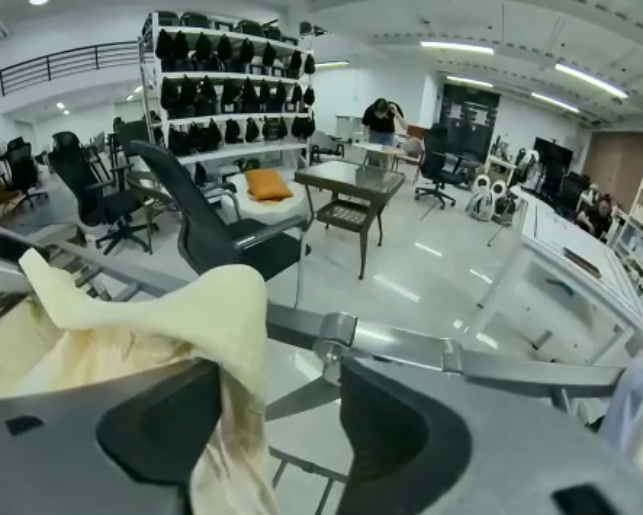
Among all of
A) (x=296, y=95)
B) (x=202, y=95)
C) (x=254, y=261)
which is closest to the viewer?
(x=254, y=261)

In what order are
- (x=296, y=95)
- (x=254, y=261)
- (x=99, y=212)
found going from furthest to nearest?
(x=296, y=95)
(x=99, y=212)
(x=254, y=261)

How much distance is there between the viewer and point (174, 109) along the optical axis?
1415 mm

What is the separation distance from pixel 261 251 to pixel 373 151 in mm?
1942

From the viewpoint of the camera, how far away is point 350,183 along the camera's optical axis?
128.5cm

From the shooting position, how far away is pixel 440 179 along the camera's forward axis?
3.030 meters

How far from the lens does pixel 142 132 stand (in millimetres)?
1784

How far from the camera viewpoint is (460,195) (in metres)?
3.801

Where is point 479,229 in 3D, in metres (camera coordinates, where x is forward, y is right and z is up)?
(2.648, 2.093, 0.340)

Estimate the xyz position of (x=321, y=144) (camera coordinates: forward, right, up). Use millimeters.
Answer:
(3004, 42, 1659)

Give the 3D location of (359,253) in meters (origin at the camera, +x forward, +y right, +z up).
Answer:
(1.905, 0.327, 0.037)

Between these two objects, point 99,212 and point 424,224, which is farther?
point 424,224

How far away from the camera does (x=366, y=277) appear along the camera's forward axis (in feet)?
5.424

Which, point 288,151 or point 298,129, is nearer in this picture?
point 298,129

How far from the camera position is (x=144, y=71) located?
1282 millimetres

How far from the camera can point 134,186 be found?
1203 millimetres

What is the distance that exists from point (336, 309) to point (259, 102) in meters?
2.344

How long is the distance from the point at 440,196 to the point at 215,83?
329.0 cm

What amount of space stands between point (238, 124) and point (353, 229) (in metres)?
1.731

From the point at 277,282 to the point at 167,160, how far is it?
117.7 cm

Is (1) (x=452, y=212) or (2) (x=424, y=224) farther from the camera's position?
(1) (x=452, y=212)

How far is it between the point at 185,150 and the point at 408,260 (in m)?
2.316

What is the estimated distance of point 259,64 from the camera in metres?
1.873
